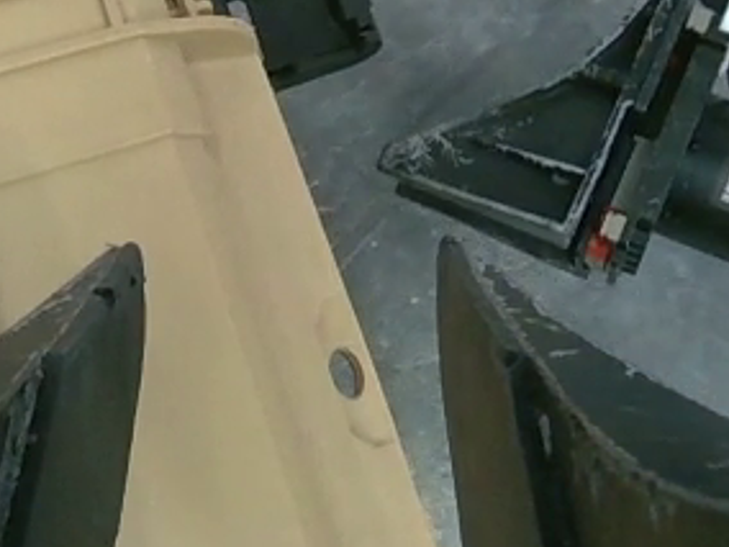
1. which of the spot at pixel (160, 60) and the spot at pixel (625, 432) does the camera see from farther away
Format: JSON
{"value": "spot at pixel (160, 60)"}
2. Tell me how far into the scene the spot at pixel (530, 6) sits, measured from the camera. (in inches) Format: JSON
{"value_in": 20.8}
3. What is the distance between the camera and the spot at pixel (91, 496) in inches? Format: JSON
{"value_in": 4.4}
4. The spot at pixel (281, 509) is less than 6 in from camera, true? Format: JSON
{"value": false}
5. is the spot at pixel (373, 86) behind the spot at pixel (175, 129) depth-wise
Format: JSON
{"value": true}
